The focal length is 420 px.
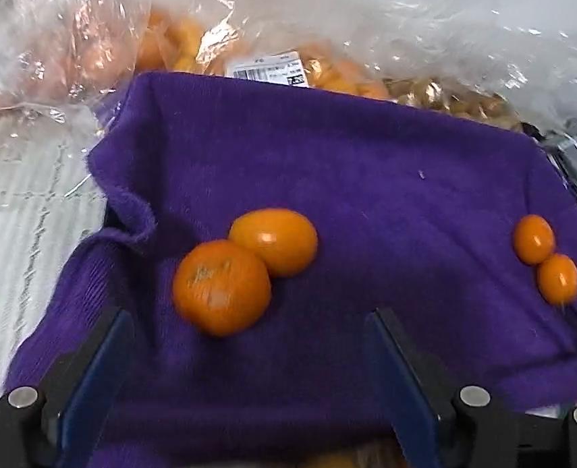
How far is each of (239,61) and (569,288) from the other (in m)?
0.280

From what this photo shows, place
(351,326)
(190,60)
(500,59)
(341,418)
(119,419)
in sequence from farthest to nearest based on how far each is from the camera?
(500,59) > (190,60) > (351,326) > (341,418) > (119,419)

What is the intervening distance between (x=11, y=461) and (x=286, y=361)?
5.39 inches

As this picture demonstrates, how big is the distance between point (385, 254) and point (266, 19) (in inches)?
7.38

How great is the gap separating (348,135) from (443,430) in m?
0.236

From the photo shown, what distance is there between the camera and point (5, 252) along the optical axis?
0.175m

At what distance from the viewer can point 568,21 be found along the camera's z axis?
0.377m

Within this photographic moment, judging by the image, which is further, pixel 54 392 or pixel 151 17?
pixel 151 17

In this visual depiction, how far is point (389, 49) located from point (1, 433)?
13.72 inches

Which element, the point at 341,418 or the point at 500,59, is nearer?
the point at 341,418

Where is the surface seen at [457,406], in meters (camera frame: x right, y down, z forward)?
(0.035, 0.036, 0.075)

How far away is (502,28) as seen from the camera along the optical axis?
306mm

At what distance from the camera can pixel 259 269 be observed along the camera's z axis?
17.4 centimetres

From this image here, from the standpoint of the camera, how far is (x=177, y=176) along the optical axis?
0.229m

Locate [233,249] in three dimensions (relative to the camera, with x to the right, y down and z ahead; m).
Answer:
(-0.023, 0.007, 0.173)

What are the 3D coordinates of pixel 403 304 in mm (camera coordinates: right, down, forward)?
(62, 38, 215)

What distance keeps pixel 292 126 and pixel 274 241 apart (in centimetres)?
10.9

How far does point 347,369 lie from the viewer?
18.4 cm

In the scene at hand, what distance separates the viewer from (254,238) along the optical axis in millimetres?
188

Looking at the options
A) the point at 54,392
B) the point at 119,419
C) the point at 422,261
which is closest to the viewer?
the point at 54,392

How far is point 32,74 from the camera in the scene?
212 millimetres

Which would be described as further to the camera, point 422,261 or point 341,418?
point 422,261

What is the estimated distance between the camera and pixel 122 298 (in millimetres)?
153
